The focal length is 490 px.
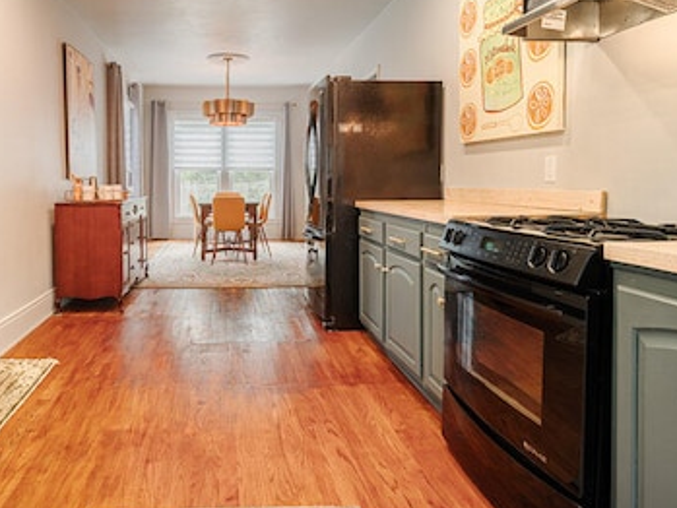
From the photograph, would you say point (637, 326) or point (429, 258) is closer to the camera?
point (637, 326)

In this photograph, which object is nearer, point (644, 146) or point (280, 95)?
point (644, 146)

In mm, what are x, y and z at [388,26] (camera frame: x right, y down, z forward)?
(442, -2122, 4566)

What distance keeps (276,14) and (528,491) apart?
4378 mm

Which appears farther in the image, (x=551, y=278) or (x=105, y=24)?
(x=105, y=24)

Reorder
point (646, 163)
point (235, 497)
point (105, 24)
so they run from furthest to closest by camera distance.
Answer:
point (105, 24) > point (646, 163) > point (235, 497)

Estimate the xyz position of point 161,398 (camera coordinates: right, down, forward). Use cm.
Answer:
(-89, 72, 244)

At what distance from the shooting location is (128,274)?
4.31 m

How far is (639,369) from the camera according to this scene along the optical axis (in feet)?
4.44

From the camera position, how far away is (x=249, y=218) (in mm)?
6573

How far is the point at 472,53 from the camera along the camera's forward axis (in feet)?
10.2

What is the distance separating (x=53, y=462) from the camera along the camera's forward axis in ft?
6.01

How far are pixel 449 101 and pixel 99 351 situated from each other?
2.86 m

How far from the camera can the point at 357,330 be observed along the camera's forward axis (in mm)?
3736

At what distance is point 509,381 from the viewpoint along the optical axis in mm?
1772

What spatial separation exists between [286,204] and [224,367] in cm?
599

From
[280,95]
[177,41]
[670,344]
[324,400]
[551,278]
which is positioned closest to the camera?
[670,344]

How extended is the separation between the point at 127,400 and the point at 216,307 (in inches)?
72.6

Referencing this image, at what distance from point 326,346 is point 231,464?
147cm

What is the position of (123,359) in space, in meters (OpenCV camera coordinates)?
(-1.32, 0.65, 2.90)

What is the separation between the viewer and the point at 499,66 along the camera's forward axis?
2.84 meters

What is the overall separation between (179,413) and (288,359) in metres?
0.89

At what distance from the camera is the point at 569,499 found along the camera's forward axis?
5.05 ft
